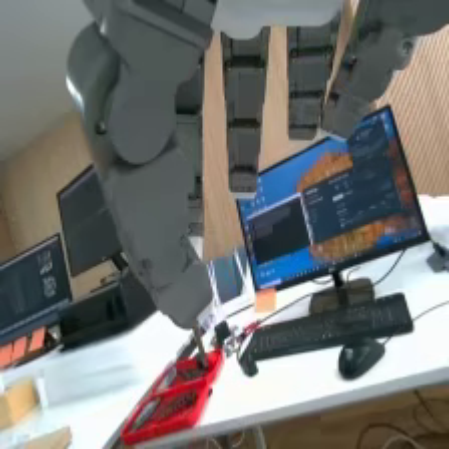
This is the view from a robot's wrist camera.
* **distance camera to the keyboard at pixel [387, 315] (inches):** 26.3
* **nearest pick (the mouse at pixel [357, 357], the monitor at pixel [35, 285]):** mouse
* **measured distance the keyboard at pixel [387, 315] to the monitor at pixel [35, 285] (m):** 1.505
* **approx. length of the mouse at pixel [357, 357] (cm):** 9.6
